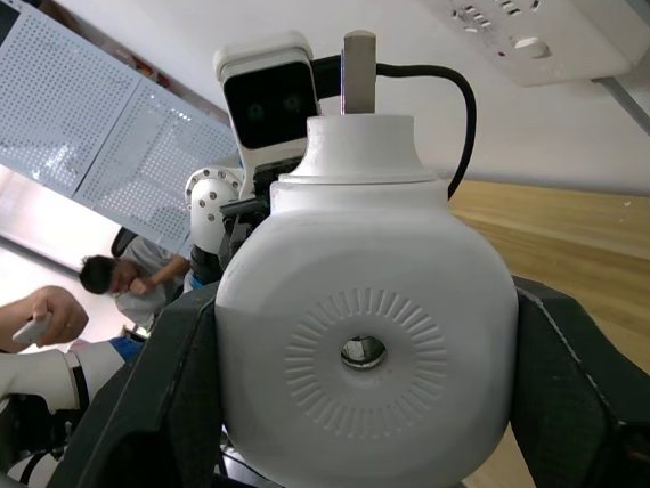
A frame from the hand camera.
**Question:** Tell me how far into the scene the spot at pixel (250, 181) sits, measured from the camera. Measure in inches. Reply in plain English.
**Answer:** In this image, the depth of the spot at pixel (250, 181) is roughly 9.5 inches.

**Question:** Straight-line distance, the spot at pixel (319, 125) to the spot at pixel (287, 86)? Measure in inches. Reply in plain English.
**Answer:** The spot at pixel (319, 125) and the spot at pixel (287, 86) are 5.3 inches apart.

**Question:** What is the distance between the camera and the spot at pixel (374, 421)? Measure in inches. Reply in plain English.
**Answer:** The z-distance from the camera to the spot at pixel (374, 421) is 3.3 inches.

**Question:** Judging by depth only, is the spot at pixel (342, 436) nearer to the viewer than the spot at pixel (151, 143)? Yes or no?
**Answer:** yes

**Question:** Say whether the spot at pixel (367, 462) is located less than 8 inches from the camera that shot this. Yes or no?
**Answer:** yes

**Question:** Of the spot at pixel (287, 86) and the spot at pixel (319, 125), is the latter farther from the camera? Yes or no?
**Answer:** no

**Question:** Give me the direct distance from the spot at pixel (250, 181) to the spot at pixel (374, 421). Measure in inches. Reply in plain English.
**Answer:** The 3D distance between the spot at pixel (250, 181) and the spot at pixel (374, 421) comes to 7.0 inches.

